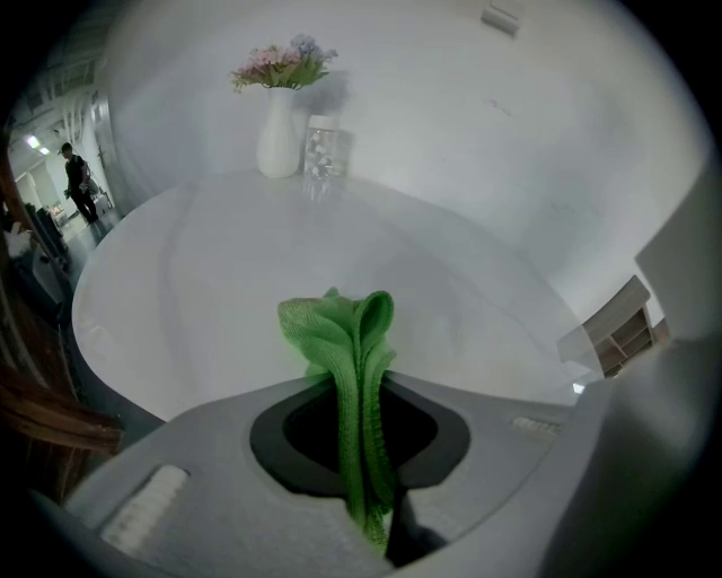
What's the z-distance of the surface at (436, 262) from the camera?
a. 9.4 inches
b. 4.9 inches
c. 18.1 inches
a
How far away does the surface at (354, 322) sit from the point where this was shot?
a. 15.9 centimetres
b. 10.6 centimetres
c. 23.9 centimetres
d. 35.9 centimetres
b
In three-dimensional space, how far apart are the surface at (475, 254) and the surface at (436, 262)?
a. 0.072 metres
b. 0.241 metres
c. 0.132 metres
c
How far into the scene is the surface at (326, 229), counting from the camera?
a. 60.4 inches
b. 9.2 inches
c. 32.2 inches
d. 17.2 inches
b
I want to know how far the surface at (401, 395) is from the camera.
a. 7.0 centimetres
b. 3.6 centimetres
a
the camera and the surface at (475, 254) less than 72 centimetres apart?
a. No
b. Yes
b
